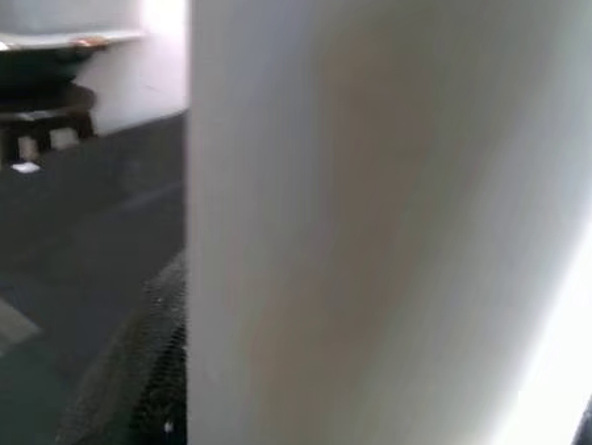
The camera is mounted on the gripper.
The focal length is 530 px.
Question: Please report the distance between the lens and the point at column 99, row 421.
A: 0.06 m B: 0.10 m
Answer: A

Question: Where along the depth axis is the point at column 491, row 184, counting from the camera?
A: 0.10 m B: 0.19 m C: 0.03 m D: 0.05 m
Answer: D

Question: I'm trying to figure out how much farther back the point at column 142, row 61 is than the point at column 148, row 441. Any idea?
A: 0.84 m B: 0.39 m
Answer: A

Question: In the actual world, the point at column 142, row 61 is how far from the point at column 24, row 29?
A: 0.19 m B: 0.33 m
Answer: A

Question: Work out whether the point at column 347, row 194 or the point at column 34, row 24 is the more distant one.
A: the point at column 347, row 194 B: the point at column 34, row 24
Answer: B

